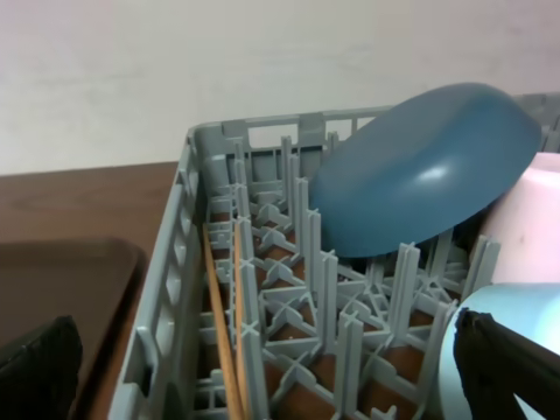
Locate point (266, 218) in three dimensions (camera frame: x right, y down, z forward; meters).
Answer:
(-0.016, 0.010, 0.435)

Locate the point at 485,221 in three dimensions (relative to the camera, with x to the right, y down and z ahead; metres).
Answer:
(0.152, 0.008, 0.289)

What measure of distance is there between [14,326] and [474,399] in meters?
0.364

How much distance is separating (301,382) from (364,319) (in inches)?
2.99

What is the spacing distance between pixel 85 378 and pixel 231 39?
1.468 feet

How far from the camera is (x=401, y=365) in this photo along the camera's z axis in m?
0.273

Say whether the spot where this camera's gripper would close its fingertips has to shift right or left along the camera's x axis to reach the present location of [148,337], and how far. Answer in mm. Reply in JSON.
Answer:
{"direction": "left", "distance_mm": 61}

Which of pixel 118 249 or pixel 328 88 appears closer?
pixel 118 249

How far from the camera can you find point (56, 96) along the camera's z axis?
0.537m

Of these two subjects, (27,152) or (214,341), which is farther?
(27,152)

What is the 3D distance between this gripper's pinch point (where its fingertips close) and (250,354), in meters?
0.109

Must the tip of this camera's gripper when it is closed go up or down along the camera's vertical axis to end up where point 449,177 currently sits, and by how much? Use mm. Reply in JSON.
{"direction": "up", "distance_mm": 56}

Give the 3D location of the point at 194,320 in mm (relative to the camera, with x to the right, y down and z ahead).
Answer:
(-65, 83, 283)

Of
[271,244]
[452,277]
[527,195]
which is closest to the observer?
[527,195]

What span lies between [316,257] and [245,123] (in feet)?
0.738

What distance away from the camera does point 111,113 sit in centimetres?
55.7

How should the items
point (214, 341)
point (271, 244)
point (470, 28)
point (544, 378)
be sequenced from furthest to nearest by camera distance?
point (470, 28), point (271, 244), point (214, 341), point (544, 378)

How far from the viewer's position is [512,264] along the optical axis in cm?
26.9

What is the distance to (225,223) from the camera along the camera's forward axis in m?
0.417

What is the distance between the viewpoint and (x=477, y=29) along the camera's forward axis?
1.793 ft

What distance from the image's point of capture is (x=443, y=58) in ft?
1.844

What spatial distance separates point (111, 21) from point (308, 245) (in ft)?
1.395

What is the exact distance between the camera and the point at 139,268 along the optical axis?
37.9cm

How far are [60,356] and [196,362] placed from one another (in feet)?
0.639

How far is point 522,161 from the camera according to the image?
0.834 feet

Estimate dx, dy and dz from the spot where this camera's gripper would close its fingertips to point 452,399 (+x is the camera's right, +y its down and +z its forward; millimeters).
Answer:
(83, 51, 79)

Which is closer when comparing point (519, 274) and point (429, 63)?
point (519, 274)
